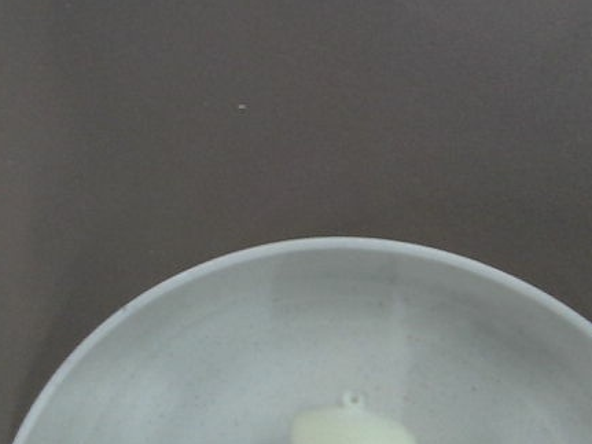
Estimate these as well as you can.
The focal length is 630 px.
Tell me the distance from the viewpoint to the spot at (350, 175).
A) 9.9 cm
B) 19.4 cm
B
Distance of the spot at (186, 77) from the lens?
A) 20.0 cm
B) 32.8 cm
A
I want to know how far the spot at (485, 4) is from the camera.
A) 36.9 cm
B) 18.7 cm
B
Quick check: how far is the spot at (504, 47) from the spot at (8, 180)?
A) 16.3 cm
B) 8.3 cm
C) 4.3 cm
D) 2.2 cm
A
